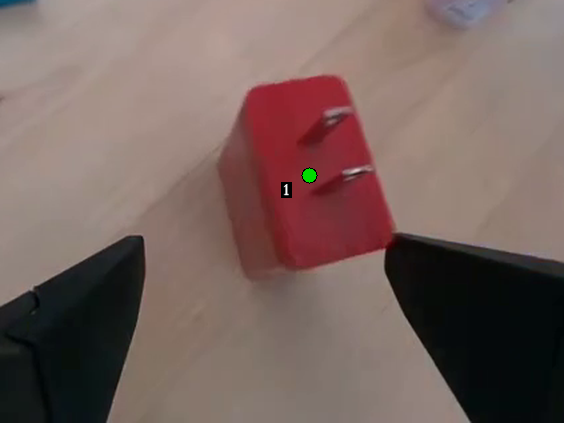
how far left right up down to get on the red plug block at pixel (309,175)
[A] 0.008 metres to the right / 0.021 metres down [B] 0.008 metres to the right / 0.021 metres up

B

